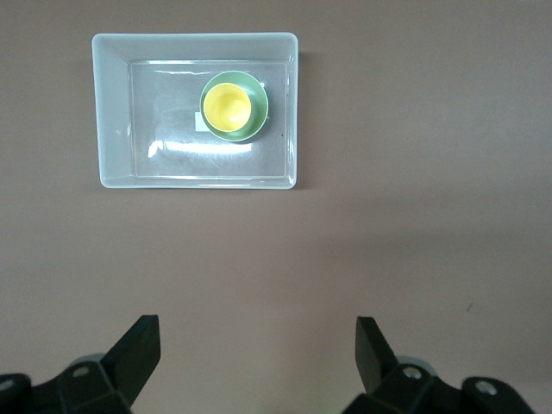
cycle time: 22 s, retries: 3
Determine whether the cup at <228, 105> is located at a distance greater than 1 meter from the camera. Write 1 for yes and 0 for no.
0

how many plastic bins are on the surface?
Just one

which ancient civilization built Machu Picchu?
Machu Picchu was built by the Inca, though in the 15th century rather than in ancient times.

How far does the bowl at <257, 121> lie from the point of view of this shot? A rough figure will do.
That's 0.58 meters.

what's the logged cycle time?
The cycle time is 22 s.

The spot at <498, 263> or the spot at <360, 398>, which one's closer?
The spot at <360, 398>, I think.

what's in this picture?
A clear plastic bin with a yellow cup or bowl nested in a green one, seen from above with black gripper fingers at the bottom edge.

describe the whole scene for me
A translucent rectangular bin sits on a plain beige-brown surface, holding a small yellow cup or bowl nested in a green one. Two black gripper fingers reach in from the bottom corners. The rest of the surface is mostly empty.

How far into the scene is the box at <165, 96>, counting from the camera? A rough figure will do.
Close to 0.62 meters.

